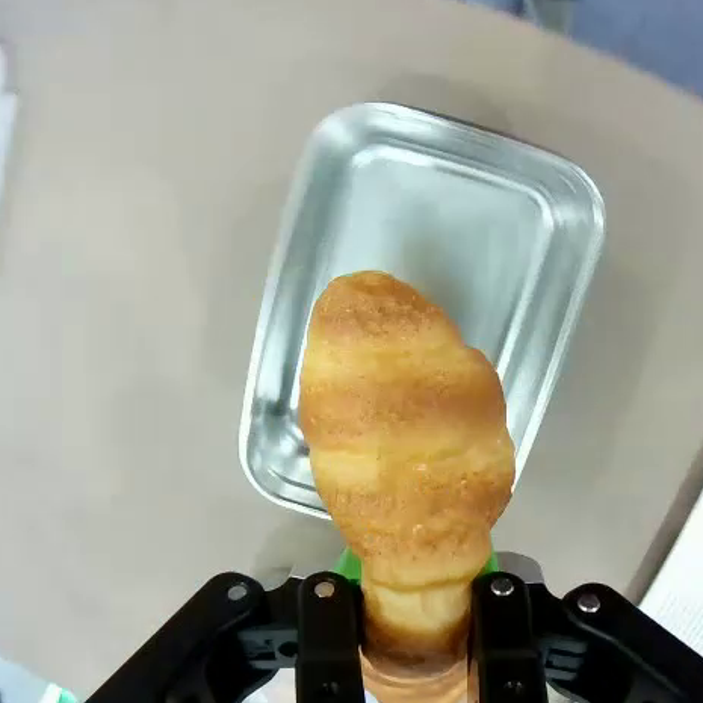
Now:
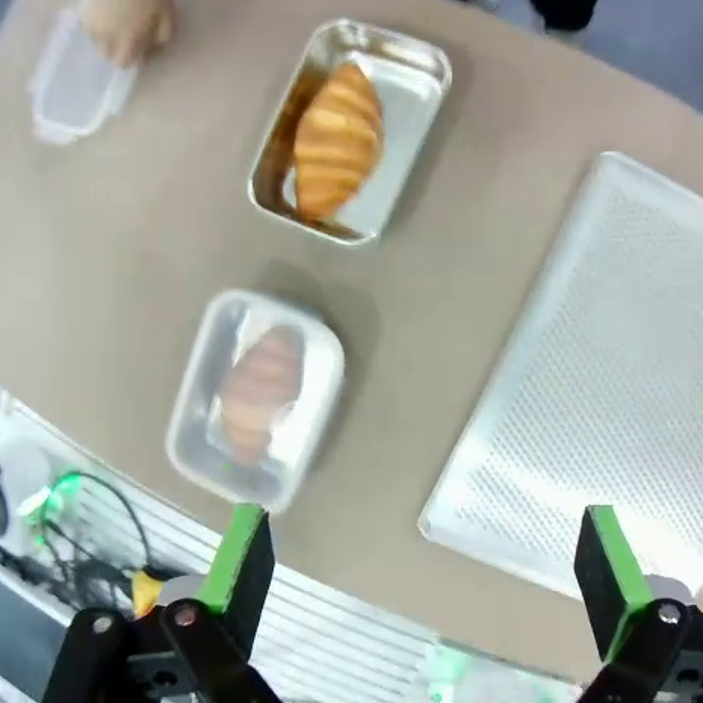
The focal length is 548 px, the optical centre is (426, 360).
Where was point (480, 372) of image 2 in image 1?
hidden
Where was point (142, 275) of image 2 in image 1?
[89, 533]
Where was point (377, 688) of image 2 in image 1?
out of view
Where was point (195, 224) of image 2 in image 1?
[147, 467]
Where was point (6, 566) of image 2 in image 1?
out of view
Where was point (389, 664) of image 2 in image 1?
out of view
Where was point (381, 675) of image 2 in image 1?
out of view
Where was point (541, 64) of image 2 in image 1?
out of view
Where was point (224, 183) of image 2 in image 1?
[176, 405]
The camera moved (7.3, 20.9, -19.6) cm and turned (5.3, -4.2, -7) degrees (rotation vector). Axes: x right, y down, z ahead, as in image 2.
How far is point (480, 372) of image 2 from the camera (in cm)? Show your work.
Match in image 1: hidden, so can't triangulate
Estimated depth ≈ 50.3 cm
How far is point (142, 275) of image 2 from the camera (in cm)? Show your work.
Match in image 1: (89, 533)
Lens distortion: too large to triangulate
Estimated depth ≈ 51.7 cm
